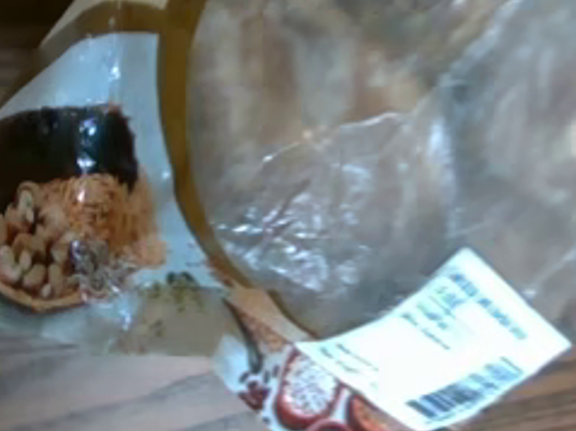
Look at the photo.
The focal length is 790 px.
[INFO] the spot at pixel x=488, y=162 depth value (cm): 13.1
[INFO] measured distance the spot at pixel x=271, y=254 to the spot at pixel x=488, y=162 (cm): 3.9
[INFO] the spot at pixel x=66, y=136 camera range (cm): 11.5
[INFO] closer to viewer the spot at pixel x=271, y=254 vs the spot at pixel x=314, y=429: spot at pixel x=271, y=254
